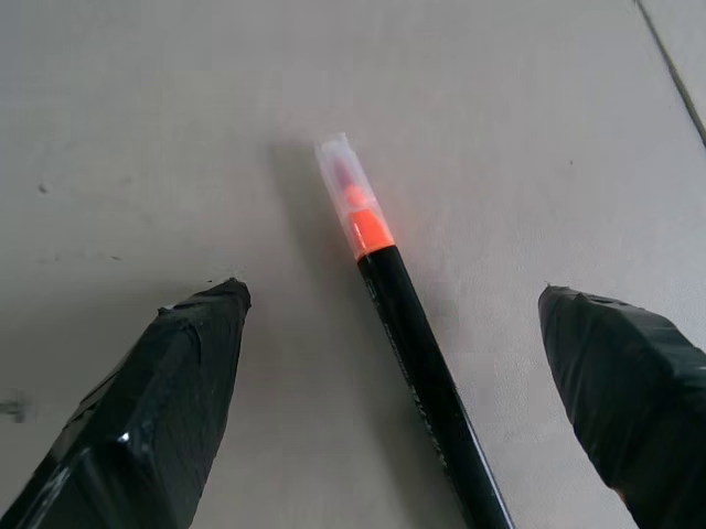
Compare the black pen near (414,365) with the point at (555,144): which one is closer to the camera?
The black pen near (414,365)
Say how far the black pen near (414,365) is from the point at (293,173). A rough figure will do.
6 cm
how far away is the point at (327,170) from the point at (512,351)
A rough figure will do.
7 cm
